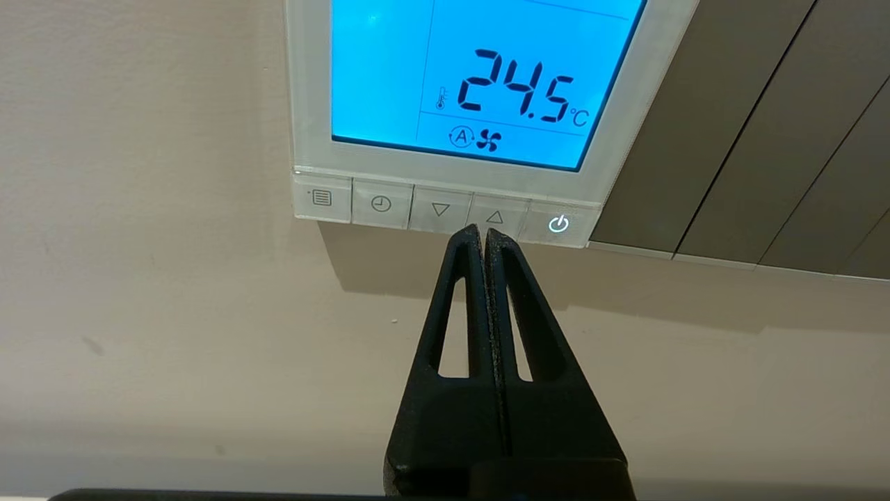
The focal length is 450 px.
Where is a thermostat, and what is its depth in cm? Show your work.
Position in the image: (471, 101)
Edge pixels: (293, 123), (641, 123)
Size in the image = 641 − 293 = 348 px
Actual size ≈ 8.6 cm
Distance = focal length × actual size ÷ size in the image = 450 × 8.6 ÷ 348 = 11.1 cm
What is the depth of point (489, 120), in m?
0.11
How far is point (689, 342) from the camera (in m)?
0.19
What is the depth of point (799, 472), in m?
0.27
